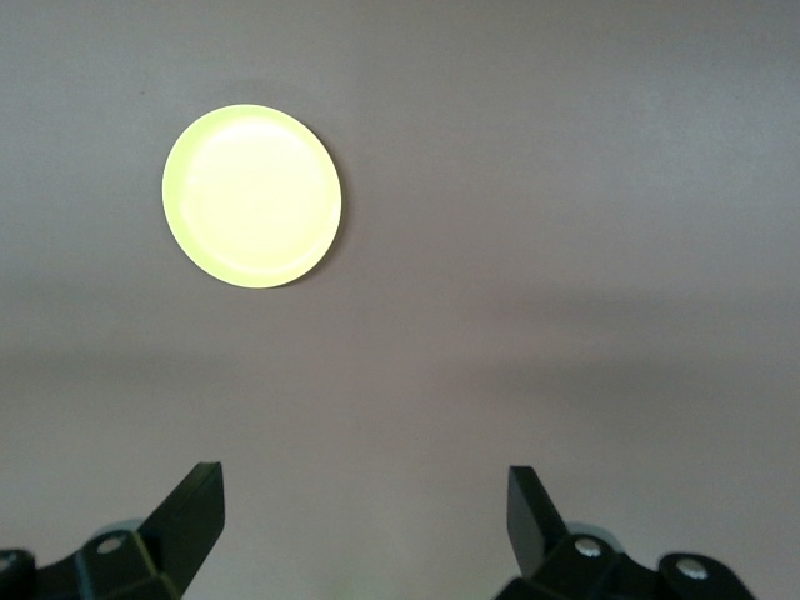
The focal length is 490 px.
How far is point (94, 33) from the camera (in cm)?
47.8
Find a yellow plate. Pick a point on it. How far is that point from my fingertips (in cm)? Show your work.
Where the fingertips would meet: at (371, 478), depth ≈ 16.4 cm
Yellow plate: at (251, 193), depth ≈ 50.9 cm
Forward = object depth − fingertip depth = 50.9 − 16.4 = 34.5 cm
Right of the fingertips ≈ -14.9 cm
Down from the fingertips ≈ -17.4 cm
Distance = √(forward² + right² + down²) = √(34.5² + (-14.9)² + (-17.4)²) = 41.4 cm
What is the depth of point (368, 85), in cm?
48.7
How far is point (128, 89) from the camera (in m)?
0.490
